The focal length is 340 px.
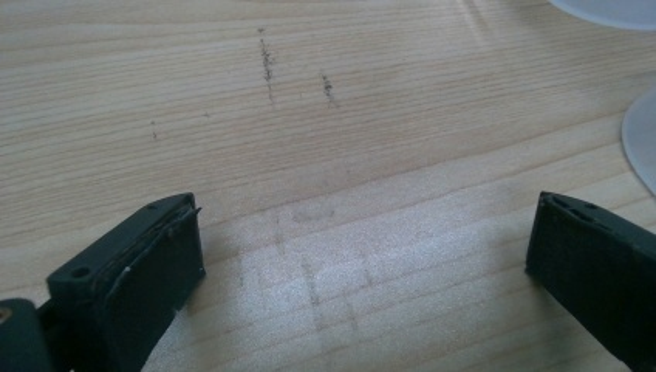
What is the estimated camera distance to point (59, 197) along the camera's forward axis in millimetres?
108

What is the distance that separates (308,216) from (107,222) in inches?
2.49

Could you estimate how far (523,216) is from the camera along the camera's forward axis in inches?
4.16

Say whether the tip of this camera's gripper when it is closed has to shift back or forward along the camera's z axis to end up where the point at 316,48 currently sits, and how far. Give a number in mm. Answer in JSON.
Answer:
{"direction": "forward", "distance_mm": 24}

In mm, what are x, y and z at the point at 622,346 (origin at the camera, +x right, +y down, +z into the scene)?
(57, 31, 64)

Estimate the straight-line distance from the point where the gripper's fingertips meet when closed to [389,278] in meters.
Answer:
0.026

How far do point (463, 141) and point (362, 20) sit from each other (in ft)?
0.228

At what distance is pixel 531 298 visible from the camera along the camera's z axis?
95 mm

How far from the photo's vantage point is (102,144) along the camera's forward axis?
11.7 cm

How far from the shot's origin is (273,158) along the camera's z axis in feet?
0.378

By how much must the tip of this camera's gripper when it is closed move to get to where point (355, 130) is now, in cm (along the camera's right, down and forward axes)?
(0.0, -2.7, 0.7)

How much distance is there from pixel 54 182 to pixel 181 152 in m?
0.042

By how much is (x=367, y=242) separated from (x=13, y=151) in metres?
0.125

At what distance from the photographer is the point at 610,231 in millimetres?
66

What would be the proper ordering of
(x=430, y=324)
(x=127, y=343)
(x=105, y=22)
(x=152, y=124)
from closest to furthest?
(x=127, y=343) < (x=430, y=324) < (x=152, y=124) < (x=105, y=22)

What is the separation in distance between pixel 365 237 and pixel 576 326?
62 millimetres

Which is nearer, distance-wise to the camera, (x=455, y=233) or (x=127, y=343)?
(x=127, y=343)

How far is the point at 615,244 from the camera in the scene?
6.4 centimetres

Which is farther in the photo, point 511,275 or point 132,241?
point 511,275

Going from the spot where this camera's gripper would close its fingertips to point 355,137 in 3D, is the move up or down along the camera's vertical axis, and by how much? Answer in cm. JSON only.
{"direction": "up", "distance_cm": 2.5}

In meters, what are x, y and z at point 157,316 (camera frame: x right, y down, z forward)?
(-0.035, 0.027, 0.069)

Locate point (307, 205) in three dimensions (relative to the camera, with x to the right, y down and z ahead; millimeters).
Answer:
(-7, 6, 107)

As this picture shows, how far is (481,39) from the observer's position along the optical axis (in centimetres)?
14.0

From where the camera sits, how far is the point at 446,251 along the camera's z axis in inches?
3.96

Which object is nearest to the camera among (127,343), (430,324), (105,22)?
(127,343)

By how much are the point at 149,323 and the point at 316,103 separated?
0.089m
